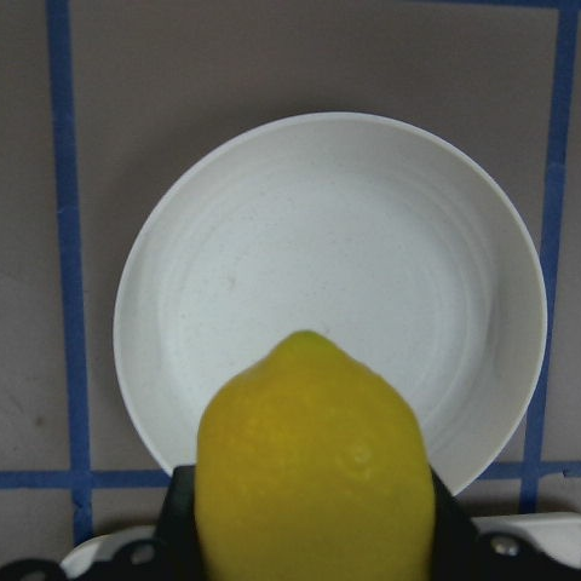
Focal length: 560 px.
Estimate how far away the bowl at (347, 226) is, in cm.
25.4
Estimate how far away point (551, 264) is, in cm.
28.4
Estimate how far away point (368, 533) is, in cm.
11.5
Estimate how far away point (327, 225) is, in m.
0.268
